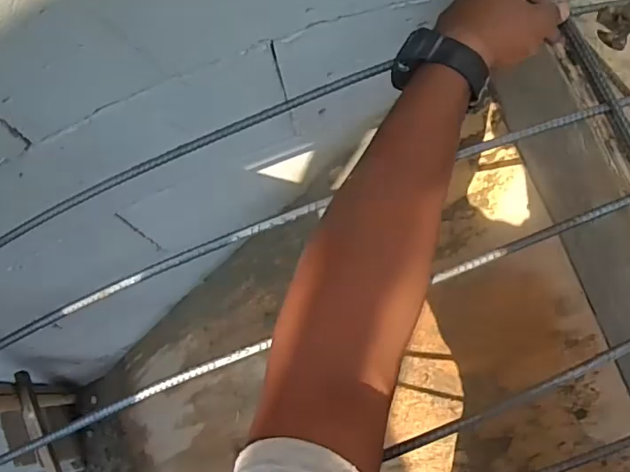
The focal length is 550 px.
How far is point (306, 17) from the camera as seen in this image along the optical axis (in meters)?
0.480

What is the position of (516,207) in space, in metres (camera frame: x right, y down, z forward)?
(0.233, -0.034, 0.608)

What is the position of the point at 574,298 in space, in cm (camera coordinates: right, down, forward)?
(27.9, 6.8, 54.4)

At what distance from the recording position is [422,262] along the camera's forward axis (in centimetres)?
34.2

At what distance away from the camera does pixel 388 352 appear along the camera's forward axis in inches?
13.01

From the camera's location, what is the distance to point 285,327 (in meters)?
0.327

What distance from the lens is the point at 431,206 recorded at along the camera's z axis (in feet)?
1.129

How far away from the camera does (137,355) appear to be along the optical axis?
4.207ft

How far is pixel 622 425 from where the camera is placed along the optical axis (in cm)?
51.4

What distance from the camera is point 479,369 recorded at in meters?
0.634

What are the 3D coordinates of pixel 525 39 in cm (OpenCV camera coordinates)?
(14.2, -14.4, 35.6)

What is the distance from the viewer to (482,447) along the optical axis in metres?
0.635
